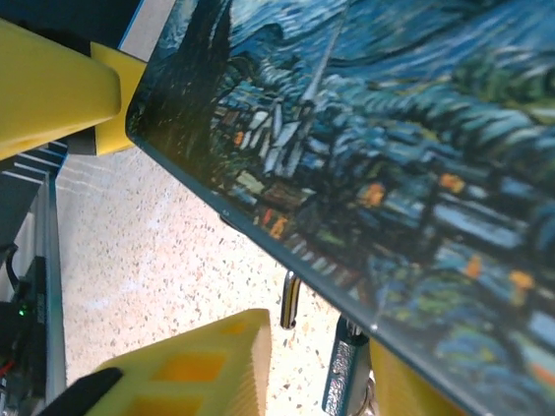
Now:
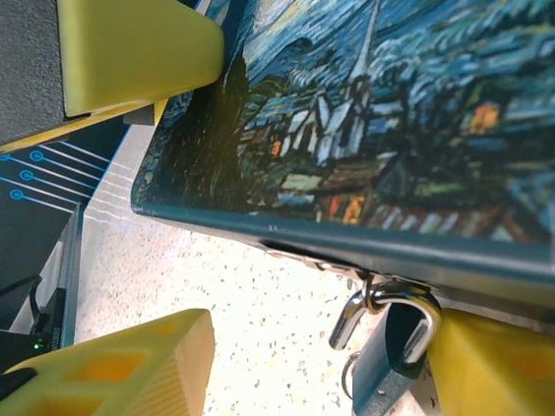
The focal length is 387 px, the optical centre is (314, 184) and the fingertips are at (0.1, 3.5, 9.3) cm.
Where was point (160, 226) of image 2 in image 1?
[150, 177]
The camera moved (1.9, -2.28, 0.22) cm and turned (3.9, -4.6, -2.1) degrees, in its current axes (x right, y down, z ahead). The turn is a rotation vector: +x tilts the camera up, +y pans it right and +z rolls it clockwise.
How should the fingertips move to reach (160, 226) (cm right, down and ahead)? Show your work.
Match in image 1: (150, 177)
Lens distortion: small
Without the rotation = (150, 177) rotated by (-3.9, 4.6, 2.1) degrees = (185, 198)
Shift in y = 198 - 226 = -28 px
Pixels from centre = 198 - 184 = 14 px
Depth = (focal length * move down - pixels from centre * move ahead) / shift = (387 * (-2.28) - 14 * 0.22) / (-28) = (-882.36 - 3.08) / (-28) = -885.44 / (-28) = 31.6 cm
Right of the camera = (x - centre x) * depth / focal length = (160 - 314) * 31.6 / 387 = -12.6 cm
Down from the camera = (y - centre y) * depth / focal length = (226 - 184) * 31.6 / 387 = 3.4 cm
Offset = (right, down, depth) - fingertips = (-12.6, 3.4, 31.6) - (0.1, 3.5, 9.3) = (-12.7, -0.1, 22.3) cm
If I closed now, would that point be between the fingertips? no
